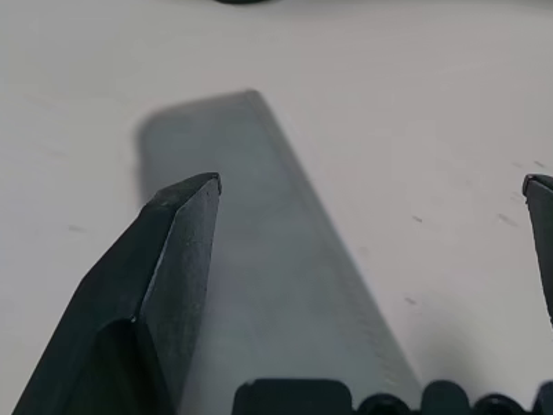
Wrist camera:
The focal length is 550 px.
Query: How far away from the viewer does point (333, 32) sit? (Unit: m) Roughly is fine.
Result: 0.33 m, roughly.
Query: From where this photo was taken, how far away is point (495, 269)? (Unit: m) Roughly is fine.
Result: Looks like 0.18 m.
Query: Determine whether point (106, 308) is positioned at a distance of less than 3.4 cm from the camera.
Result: no
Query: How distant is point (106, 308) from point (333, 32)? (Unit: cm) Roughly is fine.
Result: Best guess: 28 cm.
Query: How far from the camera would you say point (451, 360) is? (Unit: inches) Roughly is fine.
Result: The depth is 6 in.
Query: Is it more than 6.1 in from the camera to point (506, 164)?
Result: yes
